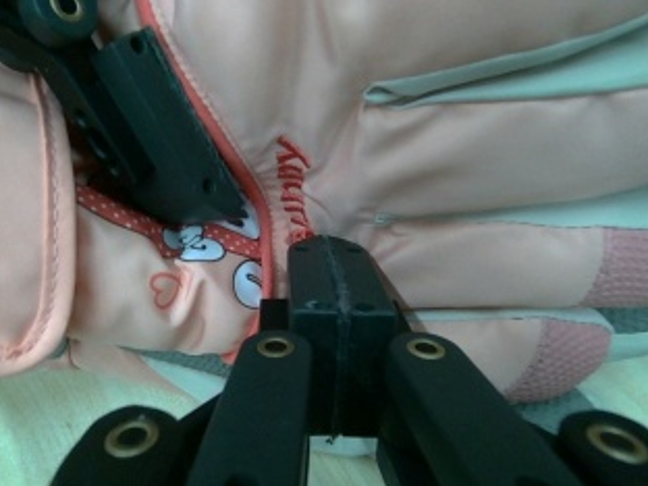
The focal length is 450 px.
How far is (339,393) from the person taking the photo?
0.08 m

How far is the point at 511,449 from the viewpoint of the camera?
0.05m

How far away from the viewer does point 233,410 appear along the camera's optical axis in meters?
0.06

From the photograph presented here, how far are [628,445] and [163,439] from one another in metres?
0.06

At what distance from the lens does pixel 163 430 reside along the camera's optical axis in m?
0.06

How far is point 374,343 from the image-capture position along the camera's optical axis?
0.08 metres

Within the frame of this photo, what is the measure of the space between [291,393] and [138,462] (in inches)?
0.80

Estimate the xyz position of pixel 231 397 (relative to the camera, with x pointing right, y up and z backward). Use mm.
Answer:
(-12, -20, -58)

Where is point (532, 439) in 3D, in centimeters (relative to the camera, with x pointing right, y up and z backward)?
(2.4, -2.3, -5.4)

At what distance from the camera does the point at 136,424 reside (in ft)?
0.18

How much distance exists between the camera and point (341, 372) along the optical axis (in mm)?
81

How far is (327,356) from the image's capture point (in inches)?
3.13

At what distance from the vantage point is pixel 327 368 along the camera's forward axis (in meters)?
0.08

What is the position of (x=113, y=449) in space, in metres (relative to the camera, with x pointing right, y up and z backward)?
(-0.025, -0.025, -0.051)
